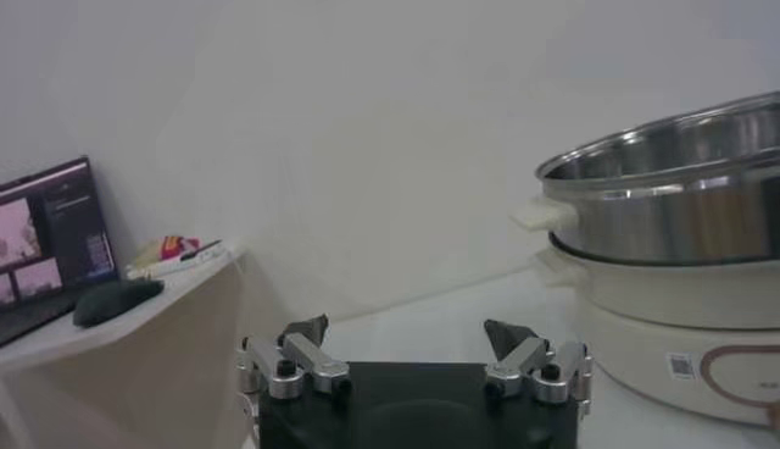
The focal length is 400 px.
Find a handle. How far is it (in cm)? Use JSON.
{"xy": [545, 214], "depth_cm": 37.7}
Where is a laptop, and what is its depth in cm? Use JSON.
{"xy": [55, 247], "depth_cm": 78.9}
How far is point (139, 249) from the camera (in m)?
0.802
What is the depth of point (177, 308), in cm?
81.8
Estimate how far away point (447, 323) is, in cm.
64.3
